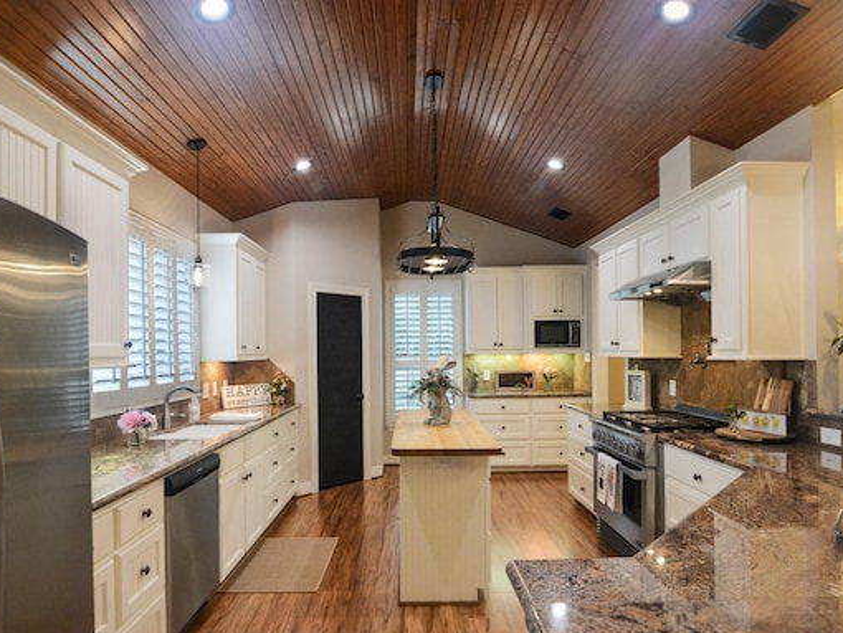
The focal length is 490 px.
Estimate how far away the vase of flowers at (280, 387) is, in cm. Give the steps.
Endpoints: (280, 372), (278, 406)
Actual size ≈ 35.3 cm
Size in pixels = √((280 - 278)² + (406 - 372)²) = 34 px
Depth = focal length · actual size / size in pixels = 490 · 35.3 / 34 = 508.7 cm
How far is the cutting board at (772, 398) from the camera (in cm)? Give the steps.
Endpoints: (755, 393), (792, 397)
Actual size ≈ 21.7 cm
Size in pixels = √((792 - 755)² + (397 - 393)²) = 37 px
Depth = focal length · actual size / size in pixels = 490 · 21.7 / 37 = 287.4 cm
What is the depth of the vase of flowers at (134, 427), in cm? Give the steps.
Endpoints: (116, 425), (158, 425)
Actual size ≈ 24.8 cm
Size in pixels = 158 - 116 = 42 px
Depth = focal length · actual size / size in pixels = 490 · 24.8 / 42 = 289.3 cm
